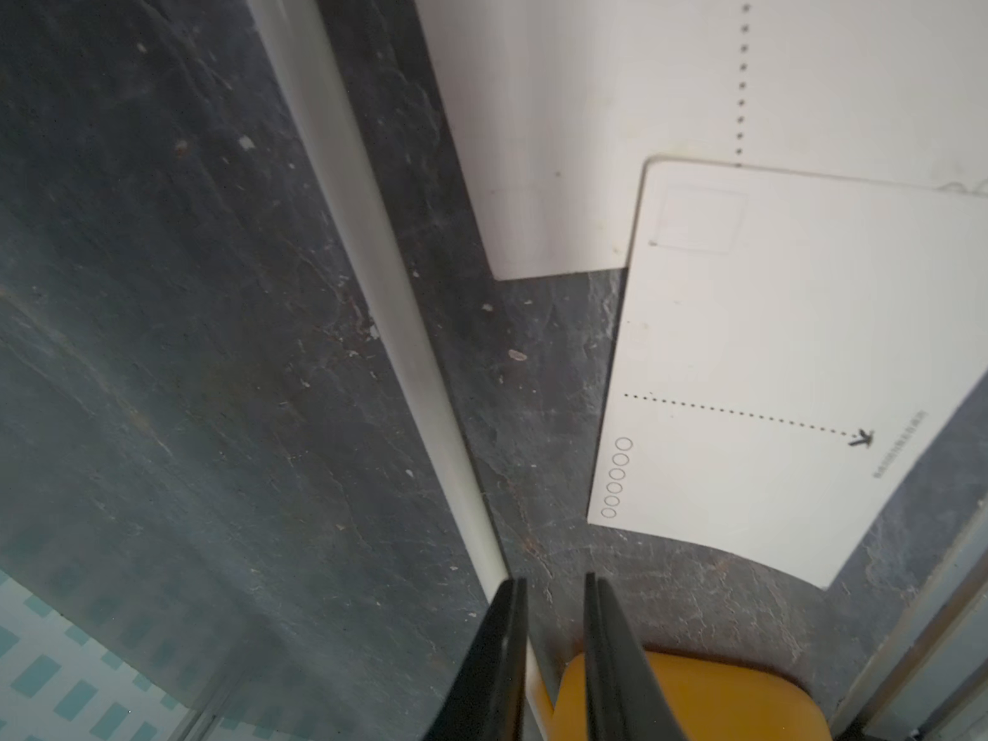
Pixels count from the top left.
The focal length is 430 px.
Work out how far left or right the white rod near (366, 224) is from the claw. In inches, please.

2.2 left

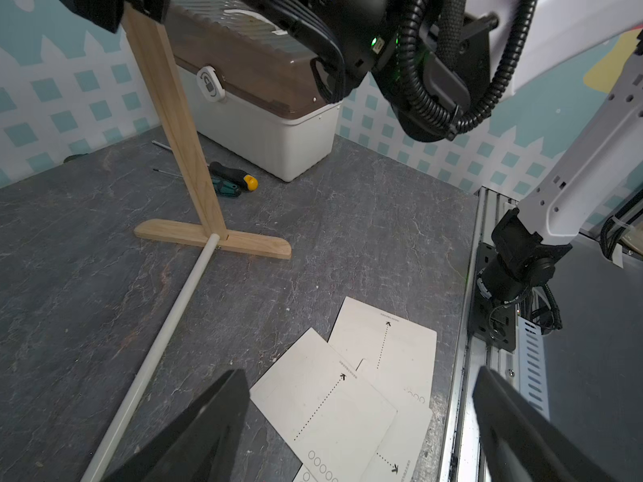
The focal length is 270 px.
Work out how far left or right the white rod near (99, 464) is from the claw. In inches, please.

8.9 left

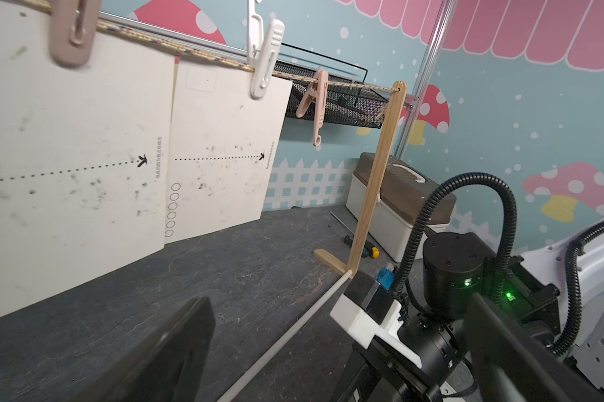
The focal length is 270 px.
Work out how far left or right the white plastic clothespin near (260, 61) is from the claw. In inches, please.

2.5 left

